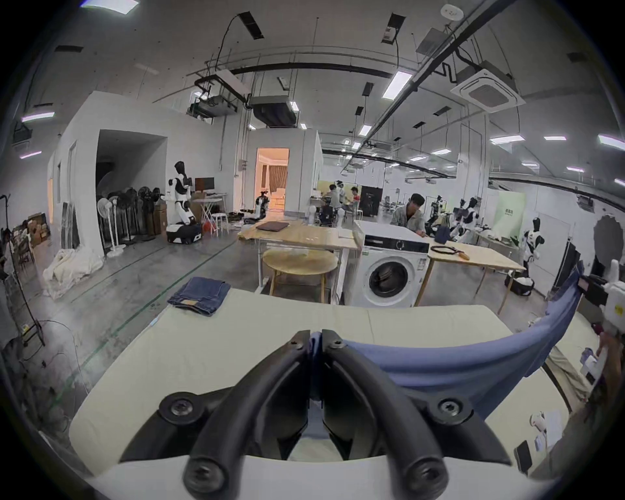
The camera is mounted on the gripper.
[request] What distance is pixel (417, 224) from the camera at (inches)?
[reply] Roughly 87.7 inches.
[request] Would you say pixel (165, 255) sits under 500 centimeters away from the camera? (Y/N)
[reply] Y.
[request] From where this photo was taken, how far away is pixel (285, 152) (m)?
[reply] Roughly 5.728 meters.
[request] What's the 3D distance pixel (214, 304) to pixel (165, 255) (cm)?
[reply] Roughly 264.1 centimeters.
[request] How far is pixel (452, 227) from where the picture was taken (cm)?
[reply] Roughly 451.9 centimeters.
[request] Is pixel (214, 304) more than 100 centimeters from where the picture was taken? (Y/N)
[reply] N.
